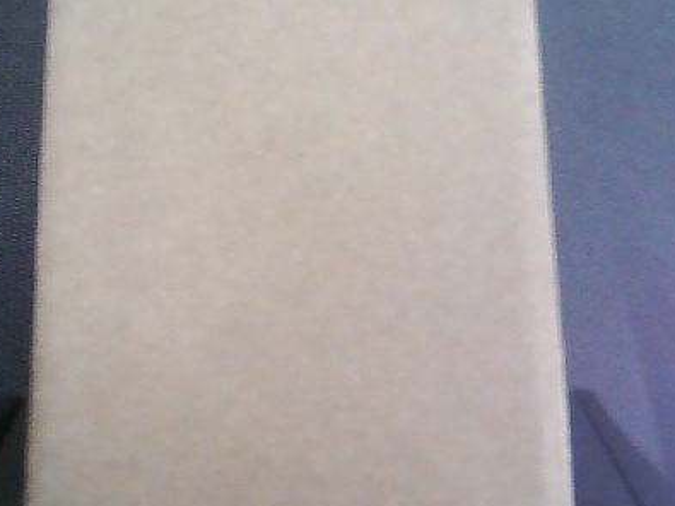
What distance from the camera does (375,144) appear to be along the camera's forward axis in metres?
0.081

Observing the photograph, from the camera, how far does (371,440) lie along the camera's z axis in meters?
0.077

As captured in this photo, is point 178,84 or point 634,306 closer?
point 178,84

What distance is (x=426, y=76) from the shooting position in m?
0.083

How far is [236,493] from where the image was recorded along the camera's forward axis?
75mm

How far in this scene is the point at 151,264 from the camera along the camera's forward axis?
0.079 meters

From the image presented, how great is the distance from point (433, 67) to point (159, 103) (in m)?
0.027

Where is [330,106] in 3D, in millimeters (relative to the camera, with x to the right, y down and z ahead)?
(-1, -14, 82)

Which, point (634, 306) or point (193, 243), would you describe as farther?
point (634, 306)

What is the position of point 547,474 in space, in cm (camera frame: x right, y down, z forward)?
(1.9, 2.0, 7.8)

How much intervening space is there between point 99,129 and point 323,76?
0.023m

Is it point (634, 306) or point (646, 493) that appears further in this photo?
point (634, 306)

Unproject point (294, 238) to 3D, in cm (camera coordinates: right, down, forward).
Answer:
(-0.4, -0.1, 7.9)

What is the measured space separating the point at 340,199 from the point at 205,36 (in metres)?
0.022

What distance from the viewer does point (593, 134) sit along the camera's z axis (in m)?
0.485

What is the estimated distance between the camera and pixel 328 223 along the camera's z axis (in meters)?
0.080

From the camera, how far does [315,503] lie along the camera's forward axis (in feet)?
0.248

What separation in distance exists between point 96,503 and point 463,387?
34 mm

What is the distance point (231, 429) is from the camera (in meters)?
0.076

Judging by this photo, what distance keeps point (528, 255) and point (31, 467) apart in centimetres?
4.9

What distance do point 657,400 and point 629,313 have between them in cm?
4.4
